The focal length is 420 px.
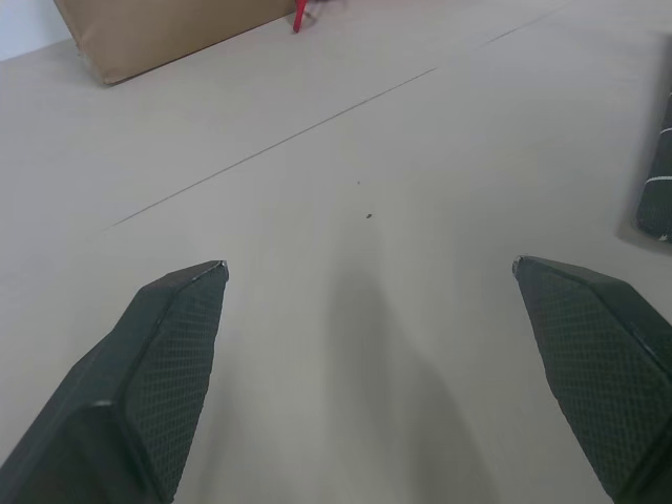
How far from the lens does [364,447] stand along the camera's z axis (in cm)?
12.8

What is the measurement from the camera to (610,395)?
6.6 cm

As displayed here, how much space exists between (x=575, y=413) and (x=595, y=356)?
14mm

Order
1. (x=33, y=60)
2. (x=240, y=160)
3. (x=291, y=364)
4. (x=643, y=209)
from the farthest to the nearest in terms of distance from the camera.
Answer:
(x=33, y=60), (x=240, y=160), (x=643, y=209), (x=291, y=364)

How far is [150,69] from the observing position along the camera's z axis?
37.9cm

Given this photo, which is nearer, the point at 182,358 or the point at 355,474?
the point at 182,358

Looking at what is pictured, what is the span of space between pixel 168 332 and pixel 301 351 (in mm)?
96

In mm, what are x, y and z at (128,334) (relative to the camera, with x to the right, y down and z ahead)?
(-32, 13, 63)

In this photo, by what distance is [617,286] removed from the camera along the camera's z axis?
71 mm

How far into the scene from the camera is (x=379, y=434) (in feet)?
0.43

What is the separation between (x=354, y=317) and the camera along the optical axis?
167mm

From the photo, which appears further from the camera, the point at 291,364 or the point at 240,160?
the point at 240,160

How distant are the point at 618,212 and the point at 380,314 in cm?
12.7

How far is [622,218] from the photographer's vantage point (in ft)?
0.63

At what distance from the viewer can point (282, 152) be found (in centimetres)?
27.5

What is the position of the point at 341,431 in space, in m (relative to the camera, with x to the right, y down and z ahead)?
(0.001, 0.058, 0.133)

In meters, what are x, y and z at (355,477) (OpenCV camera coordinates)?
(0.005, 0.067, 0.123)

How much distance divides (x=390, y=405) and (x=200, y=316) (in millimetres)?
81

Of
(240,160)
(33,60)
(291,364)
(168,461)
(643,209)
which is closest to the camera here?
(168,461)

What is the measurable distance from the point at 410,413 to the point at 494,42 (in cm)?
34.1

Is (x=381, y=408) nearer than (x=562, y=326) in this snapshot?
No

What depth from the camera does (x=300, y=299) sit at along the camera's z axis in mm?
178

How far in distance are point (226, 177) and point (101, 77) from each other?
203 millimetres
